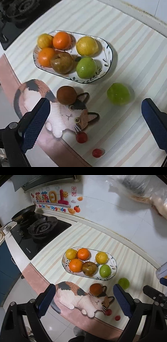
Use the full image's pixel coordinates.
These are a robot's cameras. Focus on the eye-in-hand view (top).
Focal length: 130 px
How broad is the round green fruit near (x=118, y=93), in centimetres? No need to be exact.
6 centimetres.
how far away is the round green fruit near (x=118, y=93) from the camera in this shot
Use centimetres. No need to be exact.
30 centimetres.
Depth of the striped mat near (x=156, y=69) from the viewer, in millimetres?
356 millimetres.
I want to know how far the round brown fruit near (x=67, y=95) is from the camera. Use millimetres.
312 millimetres.
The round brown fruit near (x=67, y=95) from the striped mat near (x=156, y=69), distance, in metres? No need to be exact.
0.28 metres.
